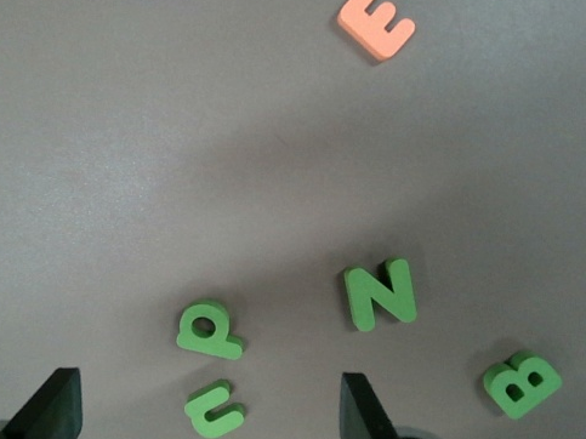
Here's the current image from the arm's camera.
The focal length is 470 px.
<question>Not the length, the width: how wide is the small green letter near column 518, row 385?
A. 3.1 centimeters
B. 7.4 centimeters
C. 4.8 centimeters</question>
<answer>A</answer>
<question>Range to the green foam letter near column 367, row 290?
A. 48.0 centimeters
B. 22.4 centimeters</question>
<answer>B</answer>
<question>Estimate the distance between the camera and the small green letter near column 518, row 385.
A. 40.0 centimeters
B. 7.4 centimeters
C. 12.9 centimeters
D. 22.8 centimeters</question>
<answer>D</answer>
